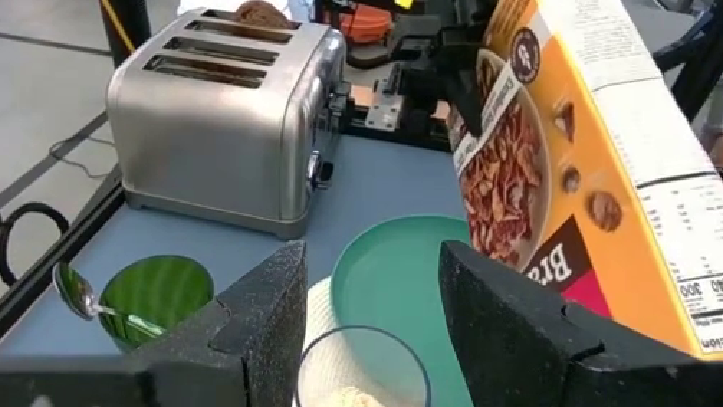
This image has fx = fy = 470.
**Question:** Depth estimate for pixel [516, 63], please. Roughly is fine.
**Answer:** 0.32 m

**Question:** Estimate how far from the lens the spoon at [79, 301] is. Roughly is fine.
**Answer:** 0.33 m

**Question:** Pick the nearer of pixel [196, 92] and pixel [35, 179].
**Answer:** pixel [196, 92]

